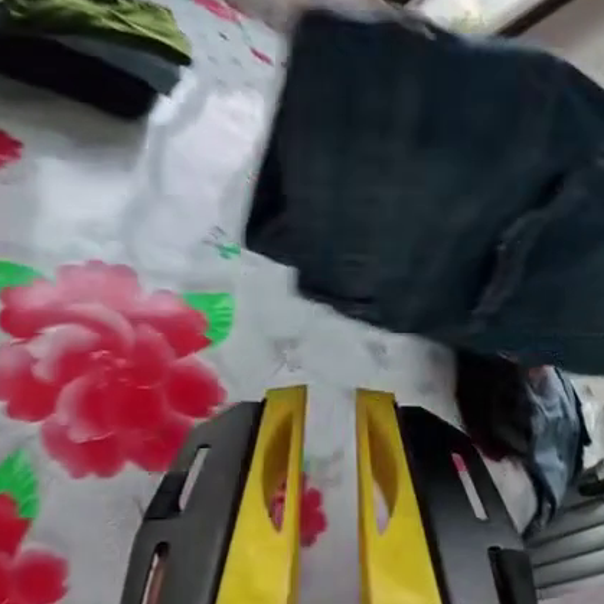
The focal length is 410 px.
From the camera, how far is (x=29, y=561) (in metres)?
0.18

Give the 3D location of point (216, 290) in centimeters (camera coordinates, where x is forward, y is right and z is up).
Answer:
(41.3, -8.6, 1.3)

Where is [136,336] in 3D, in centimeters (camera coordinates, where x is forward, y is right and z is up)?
(32.5, -13.8, -2.4)

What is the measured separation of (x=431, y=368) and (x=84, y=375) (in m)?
0.53

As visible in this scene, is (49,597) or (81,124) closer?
(49,597)

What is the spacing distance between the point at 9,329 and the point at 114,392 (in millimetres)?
93

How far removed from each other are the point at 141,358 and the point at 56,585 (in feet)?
0.61

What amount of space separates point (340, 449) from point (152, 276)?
0.847 feet

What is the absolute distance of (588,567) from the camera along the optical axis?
107.3 centimetres

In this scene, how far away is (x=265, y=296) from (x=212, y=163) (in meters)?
0.20

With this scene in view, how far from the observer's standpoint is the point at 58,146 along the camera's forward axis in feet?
1.22

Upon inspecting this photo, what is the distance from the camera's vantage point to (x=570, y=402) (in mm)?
794

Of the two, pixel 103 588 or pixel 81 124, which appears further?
pixel 81 124

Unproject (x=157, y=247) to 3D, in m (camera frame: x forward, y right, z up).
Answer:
(0.383, -0.137, 0.056)

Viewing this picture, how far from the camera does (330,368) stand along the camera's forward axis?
48.1 centimetres

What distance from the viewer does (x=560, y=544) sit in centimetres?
119.2

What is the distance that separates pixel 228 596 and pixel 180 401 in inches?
11.30

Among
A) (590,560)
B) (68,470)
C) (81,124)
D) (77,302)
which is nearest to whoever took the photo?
(68,470)

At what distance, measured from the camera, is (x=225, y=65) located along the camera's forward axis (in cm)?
81.9

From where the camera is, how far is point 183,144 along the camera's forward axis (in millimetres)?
521

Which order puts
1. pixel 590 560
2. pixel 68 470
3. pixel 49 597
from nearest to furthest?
pixel 49 597 → pixel 68 470 → pixel 590 560

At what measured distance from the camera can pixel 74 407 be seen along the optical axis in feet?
0.87
